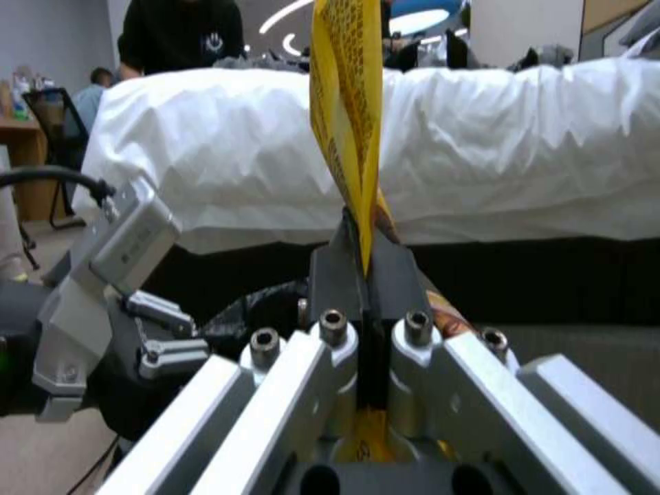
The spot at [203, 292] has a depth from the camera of 0.645 metres.
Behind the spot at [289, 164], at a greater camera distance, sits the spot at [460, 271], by 0.086 metres.
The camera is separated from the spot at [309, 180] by 0.535 metres.
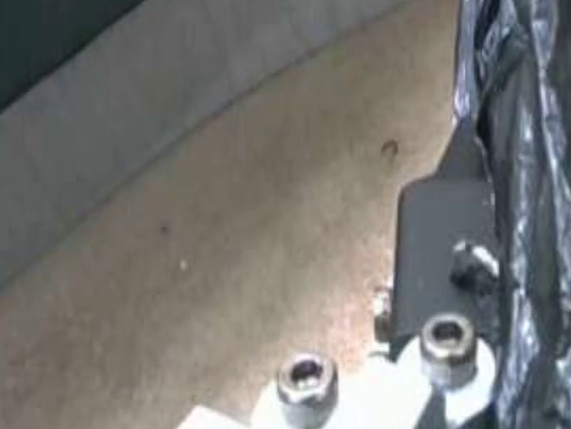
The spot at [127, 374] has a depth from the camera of 0.574 metres.
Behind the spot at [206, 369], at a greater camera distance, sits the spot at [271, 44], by 0.109 metres.
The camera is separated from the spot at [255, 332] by 0.554 metres.
